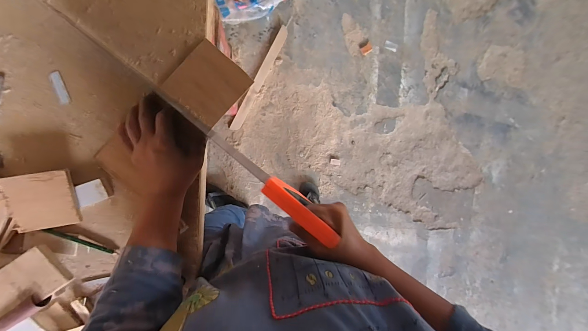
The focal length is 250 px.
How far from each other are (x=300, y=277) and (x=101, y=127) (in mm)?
376

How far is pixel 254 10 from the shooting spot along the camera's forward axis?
1.096 meters

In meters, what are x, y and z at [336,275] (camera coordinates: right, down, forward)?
(0.050, 0.129, 0.292)

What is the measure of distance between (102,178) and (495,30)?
1778mm

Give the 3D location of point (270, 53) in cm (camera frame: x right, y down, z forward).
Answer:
(-11.0, -52.3, 115.3)

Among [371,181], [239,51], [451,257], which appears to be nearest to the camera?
[239,51]

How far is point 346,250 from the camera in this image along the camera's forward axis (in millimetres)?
325

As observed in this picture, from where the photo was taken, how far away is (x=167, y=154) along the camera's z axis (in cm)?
35.5

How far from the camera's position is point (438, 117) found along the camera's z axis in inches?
50.44

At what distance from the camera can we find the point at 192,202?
1.353ft

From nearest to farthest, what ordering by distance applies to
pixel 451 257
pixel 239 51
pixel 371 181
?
pixel 239 51 → pixel 371 181 → pixel 451 257

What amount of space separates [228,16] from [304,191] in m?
0.857

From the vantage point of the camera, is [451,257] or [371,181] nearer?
[371,181]

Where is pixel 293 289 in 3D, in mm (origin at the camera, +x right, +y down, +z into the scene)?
(-1, 144, 288)

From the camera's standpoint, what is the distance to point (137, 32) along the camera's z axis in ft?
1.261

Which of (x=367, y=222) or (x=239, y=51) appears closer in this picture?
(x=239, y=51)

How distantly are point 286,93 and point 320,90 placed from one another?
166 mm

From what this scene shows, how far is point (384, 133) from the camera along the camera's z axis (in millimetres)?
1270

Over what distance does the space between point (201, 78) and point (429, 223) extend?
1.399 metres

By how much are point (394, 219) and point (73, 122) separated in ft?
4.353

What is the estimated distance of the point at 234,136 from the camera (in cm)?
117.4

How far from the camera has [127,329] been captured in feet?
0.910
